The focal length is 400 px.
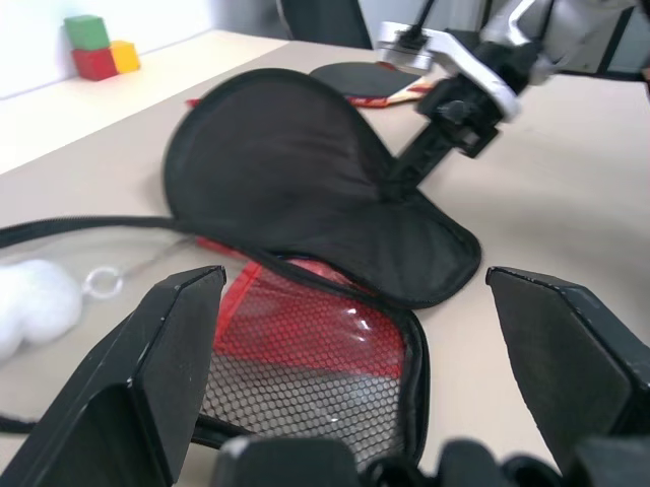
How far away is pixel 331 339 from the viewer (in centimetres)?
22.4

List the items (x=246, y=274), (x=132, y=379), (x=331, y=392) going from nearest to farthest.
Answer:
(x=132, y=379)
(x=331, y=392)
(x=246, y=274)

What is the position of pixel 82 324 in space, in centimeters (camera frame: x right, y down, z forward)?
(-13.9, 4.5, 22.7)

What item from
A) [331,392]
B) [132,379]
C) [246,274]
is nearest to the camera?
[132,379]

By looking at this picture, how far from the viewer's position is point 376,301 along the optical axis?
243 millimetres

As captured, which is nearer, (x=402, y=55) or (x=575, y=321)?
(x=575, y=321)

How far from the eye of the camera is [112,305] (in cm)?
23.8

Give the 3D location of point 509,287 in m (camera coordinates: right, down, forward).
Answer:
(0.043, 0.010, 0.094)

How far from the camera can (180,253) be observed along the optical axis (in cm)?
27.7

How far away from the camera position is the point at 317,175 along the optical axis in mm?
342

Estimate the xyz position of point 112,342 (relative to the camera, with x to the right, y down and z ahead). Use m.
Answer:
(-0.034, 0.016, 0.064)

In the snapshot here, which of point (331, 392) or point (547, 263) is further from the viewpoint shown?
point (547, 263)

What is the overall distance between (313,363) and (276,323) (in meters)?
0.034

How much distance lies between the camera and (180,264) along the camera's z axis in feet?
0.884

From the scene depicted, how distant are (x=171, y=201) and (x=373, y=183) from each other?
0.164 m

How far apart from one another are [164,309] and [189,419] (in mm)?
23

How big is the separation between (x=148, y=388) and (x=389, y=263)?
0.223 meters

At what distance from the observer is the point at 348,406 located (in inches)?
7.56

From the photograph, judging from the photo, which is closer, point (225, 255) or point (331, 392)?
point (331, 392)

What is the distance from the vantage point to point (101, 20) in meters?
0.593

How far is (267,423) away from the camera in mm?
181

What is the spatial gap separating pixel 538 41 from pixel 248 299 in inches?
9.95

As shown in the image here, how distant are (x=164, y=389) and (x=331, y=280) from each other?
190mm
